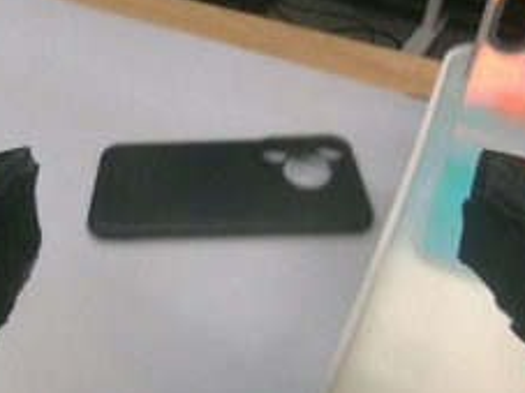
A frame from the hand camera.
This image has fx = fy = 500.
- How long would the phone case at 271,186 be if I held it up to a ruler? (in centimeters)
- Maybe 15.9 cm.
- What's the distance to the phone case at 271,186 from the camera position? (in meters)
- The depth is 0.300 m.
